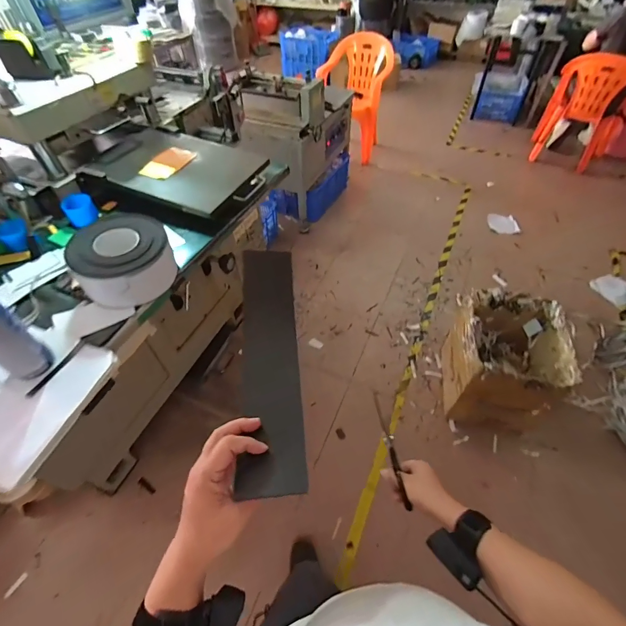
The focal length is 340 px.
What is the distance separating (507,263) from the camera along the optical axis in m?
2.004

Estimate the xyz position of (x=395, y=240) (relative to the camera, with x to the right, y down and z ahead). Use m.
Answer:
(0.544, -0.477, 2.251)

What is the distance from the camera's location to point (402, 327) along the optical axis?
5.780 ft

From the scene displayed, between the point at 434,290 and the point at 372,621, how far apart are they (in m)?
1.770

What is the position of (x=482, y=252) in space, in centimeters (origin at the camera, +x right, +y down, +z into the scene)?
(102.2, -36.9, 206.0)

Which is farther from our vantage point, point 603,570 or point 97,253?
point 603,570

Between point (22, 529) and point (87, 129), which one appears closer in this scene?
point (87, 129)

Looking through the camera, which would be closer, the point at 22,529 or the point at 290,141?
the point at 22,529

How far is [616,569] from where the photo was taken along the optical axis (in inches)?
43.81

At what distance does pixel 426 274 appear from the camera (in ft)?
6.593

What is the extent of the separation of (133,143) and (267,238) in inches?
47.51

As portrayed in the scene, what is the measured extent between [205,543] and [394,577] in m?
1.111

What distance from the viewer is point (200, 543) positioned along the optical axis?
341mm

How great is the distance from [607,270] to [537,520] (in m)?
1.570

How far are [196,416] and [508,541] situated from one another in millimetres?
1309

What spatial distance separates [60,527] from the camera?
120.5cm

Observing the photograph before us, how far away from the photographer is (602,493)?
123.0cm

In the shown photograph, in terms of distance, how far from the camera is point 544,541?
1.205 m

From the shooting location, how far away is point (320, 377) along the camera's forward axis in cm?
165.5

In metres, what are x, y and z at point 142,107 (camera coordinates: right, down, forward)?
(-0.506, -0.611, 1.014)

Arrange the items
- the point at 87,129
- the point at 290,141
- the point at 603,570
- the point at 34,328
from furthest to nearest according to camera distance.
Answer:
1. the point at 290,141
2. the point at 603,570
3. the point at 87,129
4. the point at 34,328

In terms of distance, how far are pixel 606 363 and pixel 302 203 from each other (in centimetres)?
179.7

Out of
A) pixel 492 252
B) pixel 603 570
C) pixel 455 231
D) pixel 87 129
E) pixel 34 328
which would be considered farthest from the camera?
pixel 455 231
